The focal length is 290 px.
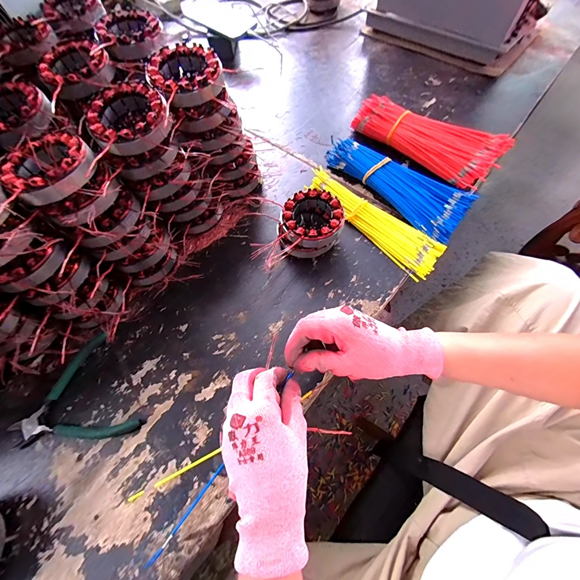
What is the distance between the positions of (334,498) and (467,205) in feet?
2.511

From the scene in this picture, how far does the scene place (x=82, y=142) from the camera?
0.994 ft

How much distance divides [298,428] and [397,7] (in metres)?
0.870

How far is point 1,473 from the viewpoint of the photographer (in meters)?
0.332

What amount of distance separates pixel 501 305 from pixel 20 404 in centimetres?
67.8

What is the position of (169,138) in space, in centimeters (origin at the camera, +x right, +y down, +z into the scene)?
(-14.0, -17.6, 33.3)

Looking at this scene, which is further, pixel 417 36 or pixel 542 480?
pixel 417 36

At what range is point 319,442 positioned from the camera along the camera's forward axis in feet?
2.679

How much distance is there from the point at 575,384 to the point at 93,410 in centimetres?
53.0

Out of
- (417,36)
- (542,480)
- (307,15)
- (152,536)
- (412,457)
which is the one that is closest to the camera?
(152,536)

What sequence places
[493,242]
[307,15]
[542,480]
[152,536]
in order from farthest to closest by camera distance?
[493,242]
[307,15]
[542,480]
[152,536]

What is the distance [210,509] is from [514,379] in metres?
0.338

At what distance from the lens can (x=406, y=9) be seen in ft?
2.066

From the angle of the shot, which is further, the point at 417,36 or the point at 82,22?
the point at 417,36

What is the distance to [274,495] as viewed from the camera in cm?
21.8

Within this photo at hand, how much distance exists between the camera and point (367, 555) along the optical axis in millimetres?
404

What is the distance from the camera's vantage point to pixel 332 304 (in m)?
0.401

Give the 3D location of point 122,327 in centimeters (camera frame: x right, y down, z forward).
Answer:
(-23.8, 5.4, 40.9)

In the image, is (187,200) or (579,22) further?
(579,22)

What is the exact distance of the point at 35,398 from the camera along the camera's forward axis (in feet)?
1.205

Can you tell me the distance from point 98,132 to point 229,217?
0.209m

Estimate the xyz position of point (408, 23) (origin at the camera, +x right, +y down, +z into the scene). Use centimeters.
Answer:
(26.5, -59.7, 64.4)

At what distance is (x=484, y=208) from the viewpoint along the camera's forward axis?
3.742 ft
